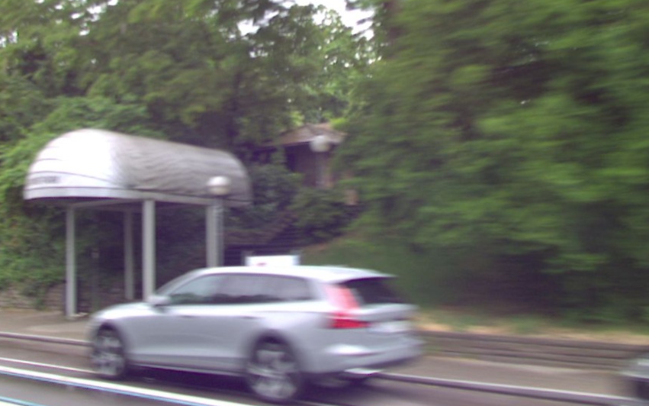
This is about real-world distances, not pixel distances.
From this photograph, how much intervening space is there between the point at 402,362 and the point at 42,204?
40.9ft

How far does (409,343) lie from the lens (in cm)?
857

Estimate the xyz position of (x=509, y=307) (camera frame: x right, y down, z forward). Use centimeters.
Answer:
(327, 182, 1388)

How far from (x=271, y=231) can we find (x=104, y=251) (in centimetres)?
672

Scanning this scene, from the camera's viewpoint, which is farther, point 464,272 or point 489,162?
point 464,272

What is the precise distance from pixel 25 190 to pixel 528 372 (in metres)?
13.7

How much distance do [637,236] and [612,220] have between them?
1.44 feet

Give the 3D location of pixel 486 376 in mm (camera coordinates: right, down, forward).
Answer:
(2079, 2179, 9945)

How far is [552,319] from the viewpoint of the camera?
12539mm

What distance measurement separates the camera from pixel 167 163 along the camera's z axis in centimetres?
1793

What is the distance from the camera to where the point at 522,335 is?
11.2 meters

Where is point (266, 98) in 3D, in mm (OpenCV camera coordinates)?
(-2017, -3449, 26171)

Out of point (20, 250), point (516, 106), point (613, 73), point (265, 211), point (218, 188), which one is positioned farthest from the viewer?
point (265, 211)

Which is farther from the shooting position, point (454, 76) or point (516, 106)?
point (516, 106)

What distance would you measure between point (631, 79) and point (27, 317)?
17165 mm

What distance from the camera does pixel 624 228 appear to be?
12254mm

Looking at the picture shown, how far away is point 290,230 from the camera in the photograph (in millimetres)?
26409

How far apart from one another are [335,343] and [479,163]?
17.6 ft

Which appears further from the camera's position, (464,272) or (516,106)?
(464,272)

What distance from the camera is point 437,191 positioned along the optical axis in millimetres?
12168

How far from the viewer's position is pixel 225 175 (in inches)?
767

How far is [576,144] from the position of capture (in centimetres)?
1083

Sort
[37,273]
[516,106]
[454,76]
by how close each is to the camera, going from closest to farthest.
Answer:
[454,76]
[516,106]
[37,273]
